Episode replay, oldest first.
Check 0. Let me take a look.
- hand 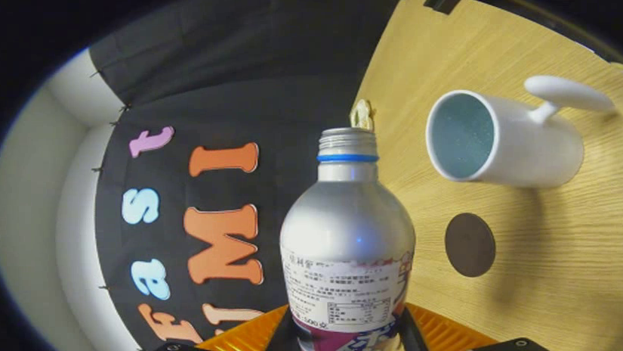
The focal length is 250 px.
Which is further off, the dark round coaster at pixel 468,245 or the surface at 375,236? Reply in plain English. The dark round coaster at pixel 468,245 is more distant.
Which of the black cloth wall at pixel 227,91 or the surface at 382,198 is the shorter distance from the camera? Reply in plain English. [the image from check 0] The surface at 382,198 is nearer.
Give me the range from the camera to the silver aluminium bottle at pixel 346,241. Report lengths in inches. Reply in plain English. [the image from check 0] It's about 3.4 inches away.
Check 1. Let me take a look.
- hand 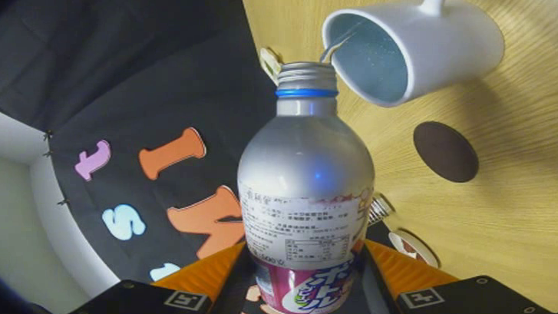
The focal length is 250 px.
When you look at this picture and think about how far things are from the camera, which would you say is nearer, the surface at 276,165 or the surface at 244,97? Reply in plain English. That's the surface at 276,165.
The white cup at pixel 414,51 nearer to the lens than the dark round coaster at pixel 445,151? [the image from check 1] Yes
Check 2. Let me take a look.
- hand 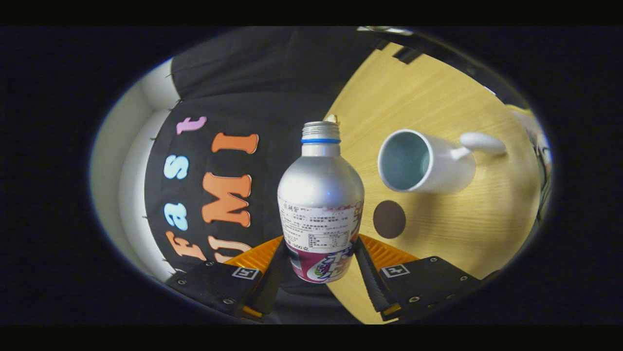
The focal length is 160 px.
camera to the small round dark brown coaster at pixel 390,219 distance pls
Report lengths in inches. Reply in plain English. It's roughly 8.5 inches from the lens.
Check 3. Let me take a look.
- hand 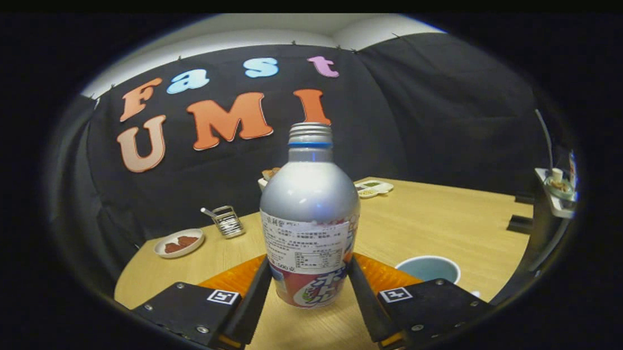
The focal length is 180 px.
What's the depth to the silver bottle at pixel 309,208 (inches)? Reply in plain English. 3.7 inches.
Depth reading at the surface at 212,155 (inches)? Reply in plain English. It's roughly 23.4 inches from the lens.
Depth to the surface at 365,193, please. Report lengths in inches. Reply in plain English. Looks like 21.6 inches.
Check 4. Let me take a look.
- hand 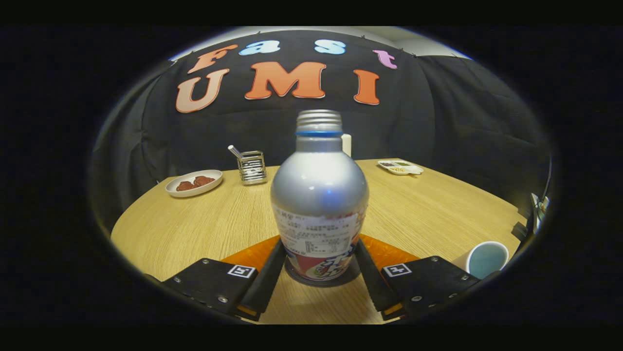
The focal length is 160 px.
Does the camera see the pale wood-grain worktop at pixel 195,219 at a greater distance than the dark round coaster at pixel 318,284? Yes
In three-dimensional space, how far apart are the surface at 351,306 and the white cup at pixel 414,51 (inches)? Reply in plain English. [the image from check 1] 34.6 inches
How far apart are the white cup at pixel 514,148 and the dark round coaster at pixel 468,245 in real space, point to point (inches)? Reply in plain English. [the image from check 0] About 5.9 inches apart.
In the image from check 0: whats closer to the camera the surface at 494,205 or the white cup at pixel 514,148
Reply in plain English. Closer: the white cup at pixel 514,148
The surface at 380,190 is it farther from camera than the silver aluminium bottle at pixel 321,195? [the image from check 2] Yes
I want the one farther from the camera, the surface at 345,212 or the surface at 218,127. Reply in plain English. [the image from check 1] The surface at 218,127 is deeper.
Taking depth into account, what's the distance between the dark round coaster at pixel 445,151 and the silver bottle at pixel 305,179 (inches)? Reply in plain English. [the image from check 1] About 6.7 inches, straight-line.
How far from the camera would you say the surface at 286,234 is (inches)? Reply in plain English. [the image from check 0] Approximately 4.0 inches.
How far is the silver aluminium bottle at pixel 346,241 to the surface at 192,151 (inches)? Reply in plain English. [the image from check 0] Around 28.5 inches, point to point.
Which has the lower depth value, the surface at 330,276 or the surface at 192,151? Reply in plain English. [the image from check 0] The surface at 330,276, I think.
